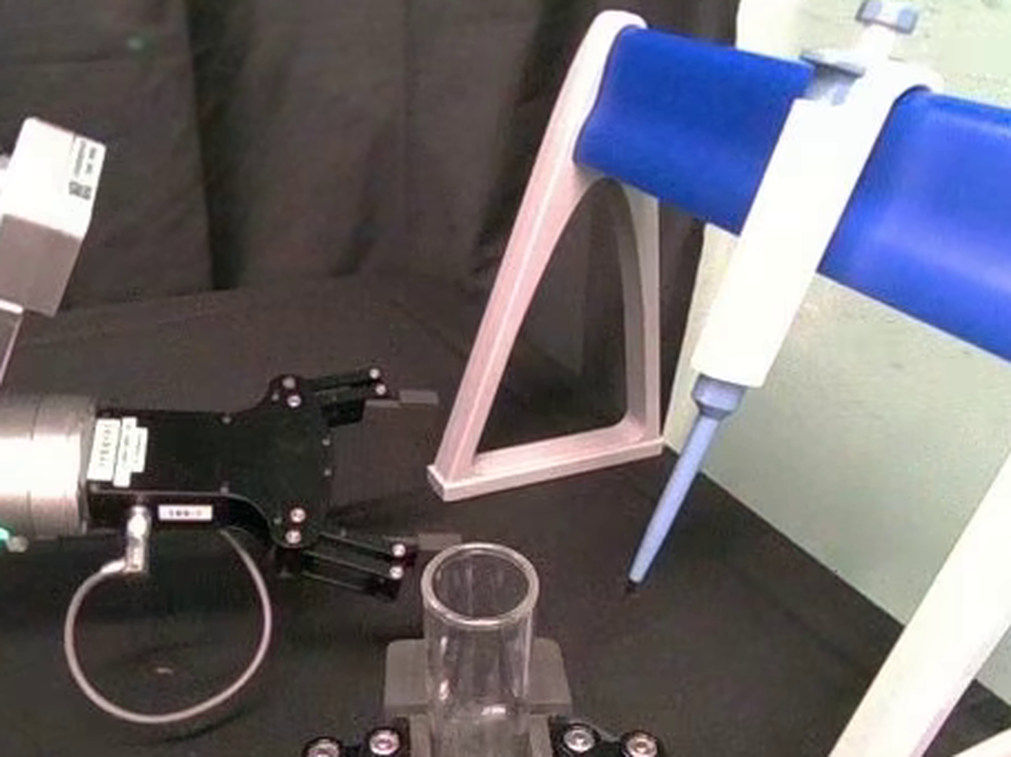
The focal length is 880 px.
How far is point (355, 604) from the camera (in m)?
0.449
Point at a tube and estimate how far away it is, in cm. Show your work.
Location: (479, 584)
Edges: (430, 694), (526, 694)
Size in pixels = 526 - 430 = 96 px
Physical size ~ 1.5 cm
Distance = focal length * physical size / size in pixels = 880 * 1.5 / 96 = 13.8 cm
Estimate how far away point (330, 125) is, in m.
0.756
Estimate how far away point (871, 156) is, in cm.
31.0
